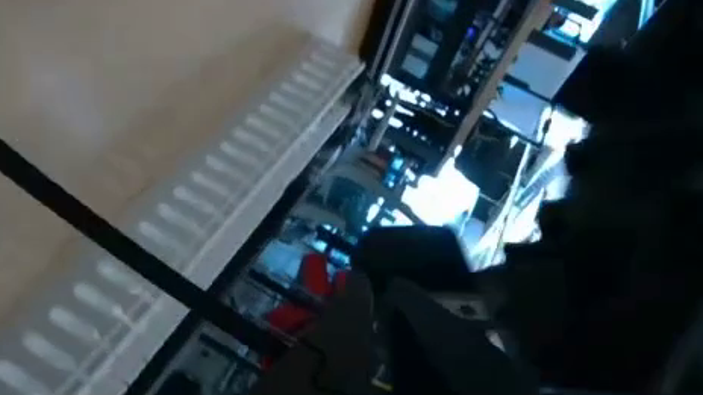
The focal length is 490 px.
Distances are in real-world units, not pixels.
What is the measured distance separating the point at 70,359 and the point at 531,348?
0.186m

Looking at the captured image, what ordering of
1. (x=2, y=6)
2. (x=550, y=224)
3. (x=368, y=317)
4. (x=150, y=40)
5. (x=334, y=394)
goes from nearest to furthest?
(x=334, y=394) < (x=368, y=317) < (x=2, y=6) < (x=550, y=224) < (x=150, y=40)

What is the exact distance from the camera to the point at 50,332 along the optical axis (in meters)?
0.210

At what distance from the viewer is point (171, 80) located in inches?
9.19

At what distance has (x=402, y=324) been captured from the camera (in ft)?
0.265

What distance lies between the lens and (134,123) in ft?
0.731

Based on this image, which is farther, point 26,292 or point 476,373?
point 26,292

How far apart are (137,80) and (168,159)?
2.70 inches

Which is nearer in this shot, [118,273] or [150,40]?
[150,40]

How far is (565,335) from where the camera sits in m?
0.138

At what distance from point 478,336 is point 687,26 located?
237 mm

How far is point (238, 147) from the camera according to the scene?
0.965 ft

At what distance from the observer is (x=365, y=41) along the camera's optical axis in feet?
1.709

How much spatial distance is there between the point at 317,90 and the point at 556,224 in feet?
0.690

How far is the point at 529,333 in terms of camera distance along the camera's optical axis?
0.144 meters

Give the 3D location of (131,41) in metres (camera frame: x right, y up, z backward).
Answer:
(-0.087, 0.062, -0.192)

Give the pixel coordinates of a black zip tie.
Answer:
(64, 199)

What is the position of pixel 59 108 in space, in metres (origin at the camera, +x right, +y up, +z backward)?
(-0.106, 0.032, -0.174)
